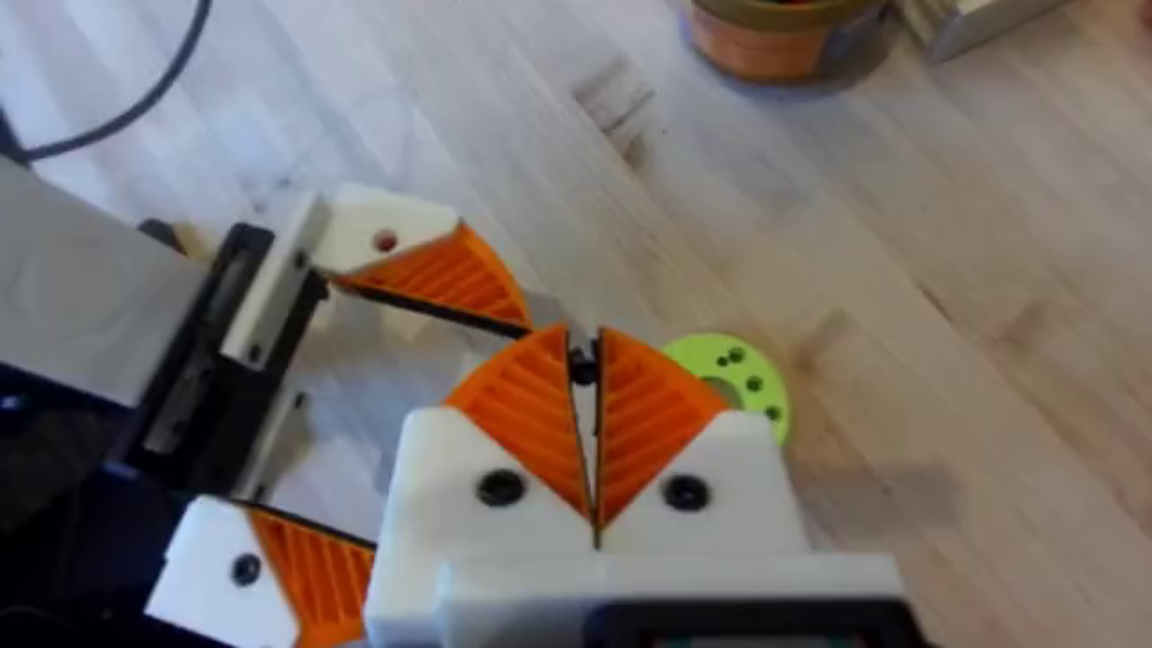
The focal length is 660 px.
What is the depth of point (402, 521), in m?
0.131
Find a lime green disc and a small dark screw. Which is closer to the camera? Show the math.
Lime green disc: at (717, 357), depth ≈ 38.2 cm
Small dark screw: at (686, 488), depth ≈ 13.9 cm
Comparison: 13.9 < 38.2
Closer: small dark screw
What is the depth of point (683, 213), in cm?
42.1
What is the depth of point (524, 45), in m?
0.461
